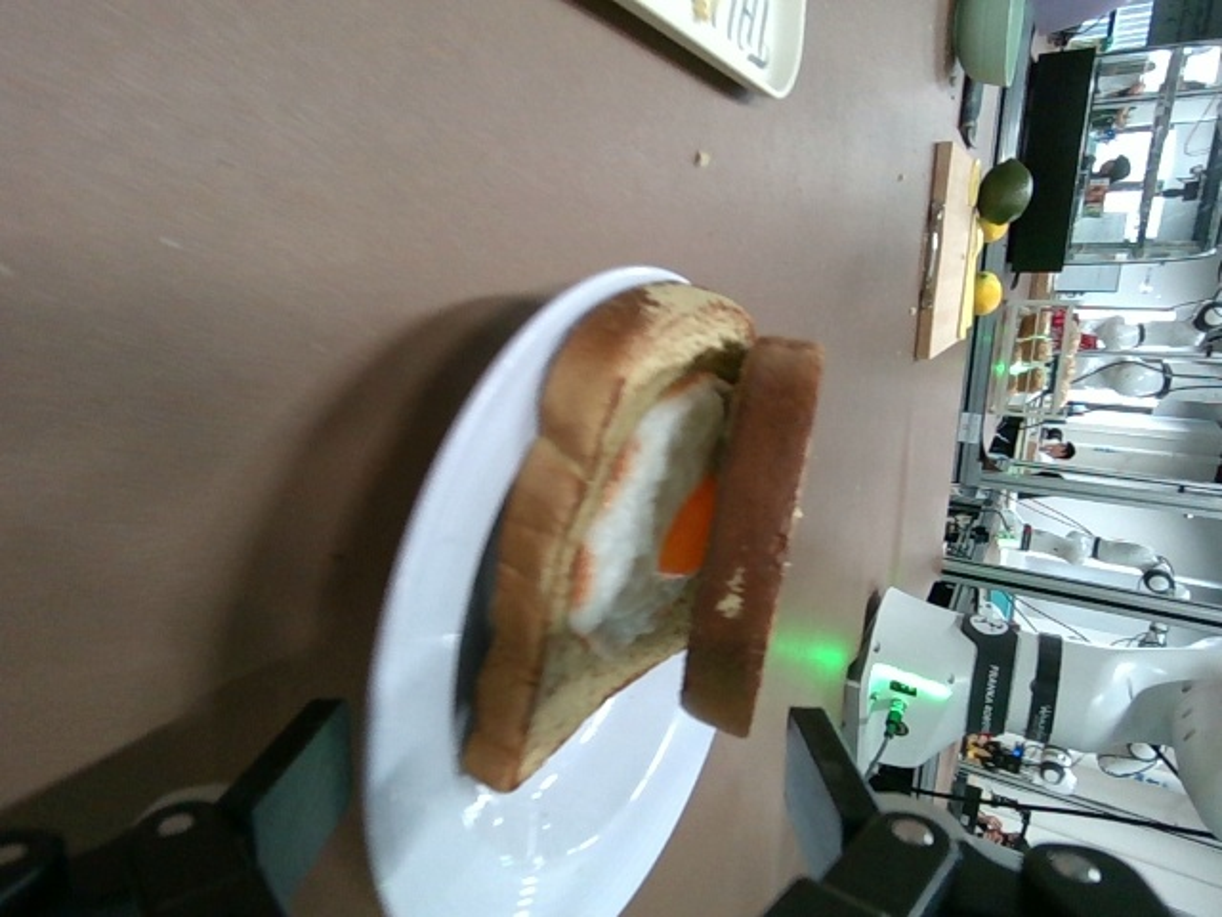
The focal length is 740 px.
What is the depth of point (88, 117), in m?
0.12
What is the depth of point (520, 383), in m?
0.17
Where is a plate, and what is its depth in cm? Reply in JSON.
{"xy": [566, 845], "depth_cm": 24.2}
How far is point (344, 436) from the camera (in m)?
0.17
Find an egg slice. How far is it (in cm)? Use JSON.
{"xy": [642, 545], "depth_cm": 20.8}
